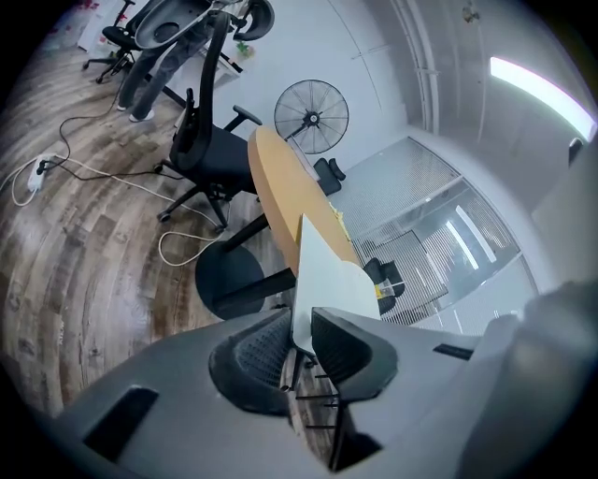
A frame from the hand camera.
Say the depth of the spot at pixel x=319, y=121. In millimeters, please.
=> 1233 mm
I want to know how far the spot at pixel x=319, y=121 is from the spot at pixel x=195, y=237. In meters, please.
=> 1.575 m
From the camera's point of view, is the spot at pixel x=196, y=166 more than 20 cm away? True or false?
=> true
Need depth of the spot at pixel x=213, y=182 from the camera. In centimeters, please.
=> 66.2 cm
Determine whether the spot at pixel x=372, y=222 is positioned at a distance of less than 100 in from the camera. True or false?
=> true
